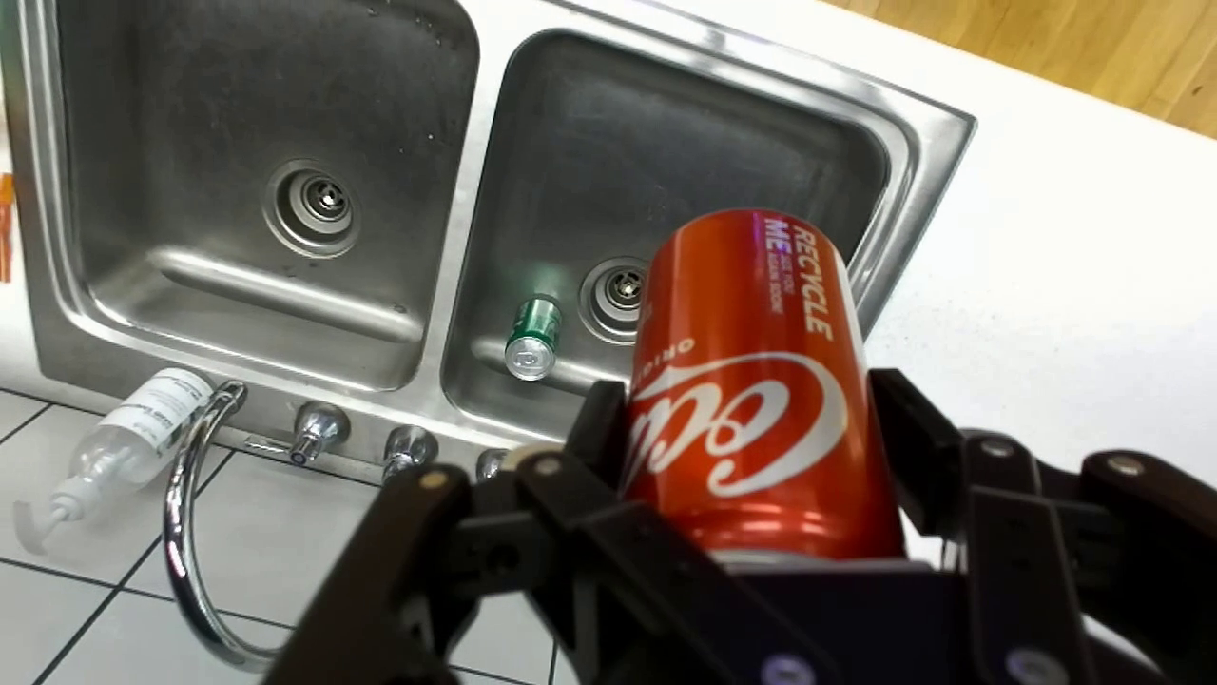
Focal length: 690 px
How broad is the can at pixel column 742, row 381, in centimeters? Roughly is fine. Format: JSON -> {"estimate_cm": 5}
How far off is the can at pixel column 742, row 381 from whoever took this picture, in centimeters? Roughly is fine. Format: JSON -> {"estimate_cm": 14}
